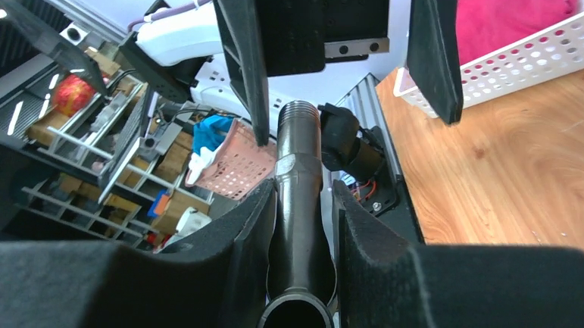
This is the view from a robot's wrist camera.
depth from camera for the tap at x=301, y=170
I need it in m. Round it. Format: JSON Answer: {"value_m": 0.12}
